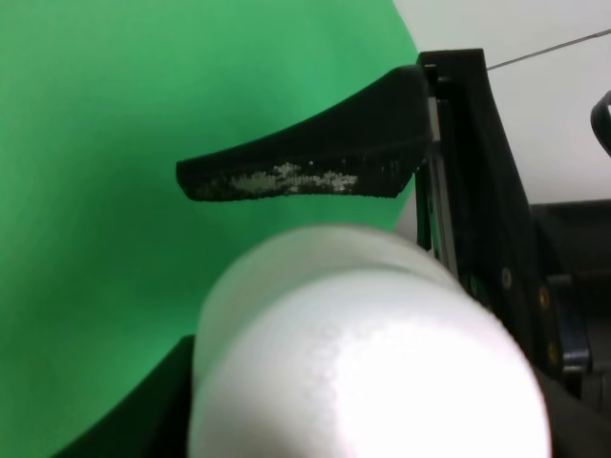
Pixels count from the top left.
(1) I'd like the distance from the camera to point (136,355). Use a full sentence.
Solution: The photo places point (136,355) at a depth of 30.7 centimeters.
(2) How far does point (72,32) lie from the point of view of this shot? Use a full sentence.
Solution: Along the camera's viewing axis, point (72,32) is 30.0 centimeters out.
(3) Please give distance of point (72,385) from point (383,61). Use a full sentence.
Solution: The straight-line distance between point (72,385) and point (383,61) is 37.8 centimeters.
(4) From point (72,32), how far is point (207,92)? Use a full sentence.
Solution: The actual distance between point (72,32) and point (207,92) is close to 8.8 centimeters.
